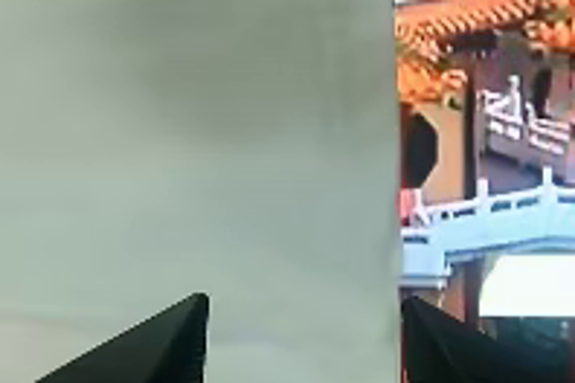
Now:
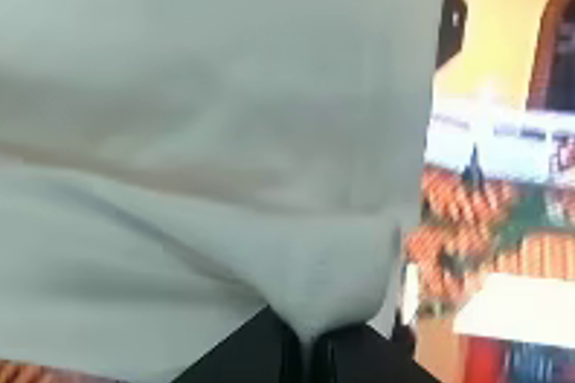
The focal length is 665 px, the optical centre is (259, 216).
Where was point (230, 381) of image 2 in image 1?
on the gripper
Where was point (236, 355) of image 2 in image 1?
on the gripper
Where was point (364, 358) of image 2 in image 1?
on the gripper
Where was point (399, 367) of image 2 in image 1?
on the gripper
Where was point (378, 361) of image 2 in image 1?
on the gripper
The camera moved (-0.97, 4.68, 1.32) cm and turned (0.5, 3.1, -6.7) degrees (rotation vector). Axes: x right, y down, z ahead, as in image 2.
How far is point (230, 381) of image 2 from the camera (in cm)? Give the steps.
In image 1: it moves with the camera, so can't triangulate
Depth: about 11.2 cm
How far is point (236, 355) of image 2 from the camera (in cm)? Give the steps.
In image 1: it moves with the camera, so can't triangulate
Depth: about 12.3 cm
